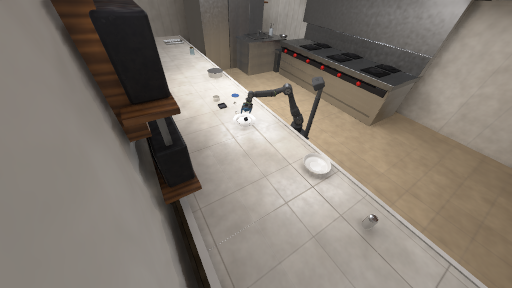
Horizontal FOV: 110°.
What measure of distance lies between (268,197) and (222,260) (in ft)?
1.79

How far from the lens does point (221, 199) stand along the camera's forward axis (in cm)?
142.5

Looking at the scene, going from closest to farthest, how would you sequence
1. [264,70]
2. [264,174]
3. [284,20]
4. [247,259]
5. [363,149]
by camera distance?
[247,259], [264,174], [363,149], [264,70], [284,20]

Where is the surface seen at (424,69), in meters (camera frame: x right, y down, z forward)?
(3.349, -1.481, 3.568)

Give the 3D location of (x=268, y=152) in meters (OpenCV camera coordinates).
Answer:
(0.128, 0.087, 1.841)

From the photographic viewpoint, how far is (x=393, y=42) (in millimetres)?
3841

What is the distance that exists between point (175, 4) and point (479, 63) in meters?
7.54

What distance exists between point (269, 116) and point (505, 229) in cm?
346.3

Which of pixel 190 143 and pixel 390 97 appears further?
pixel 390 97

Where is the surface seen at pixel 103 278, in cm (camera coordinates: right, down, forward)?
(-28.2, 24.9, 33.2)

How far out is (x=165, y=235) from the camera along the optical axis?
1.07m

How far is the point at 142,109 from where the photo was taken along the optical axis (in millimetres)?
862

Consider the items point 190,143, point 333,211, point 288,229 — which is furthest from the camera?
point 190,143

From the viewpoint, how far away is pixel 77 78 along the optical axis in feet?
2.01

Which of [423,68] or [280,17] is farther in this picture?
[280,17]

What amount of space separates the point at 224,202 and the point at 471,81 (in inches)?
192.33

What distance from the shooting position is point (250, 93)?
1.95 m

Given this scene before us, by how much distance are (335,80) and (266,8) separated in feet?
16.33

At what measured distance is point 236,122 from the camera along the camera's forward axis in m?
2.16

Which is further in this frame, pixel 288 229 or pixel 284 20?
pixel 284 20

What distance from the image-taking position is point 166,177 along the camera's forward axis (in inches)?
46.00

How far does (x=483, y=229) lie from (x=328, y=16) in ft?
17.32

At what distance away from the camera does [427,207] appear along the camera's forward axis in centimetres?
255.2
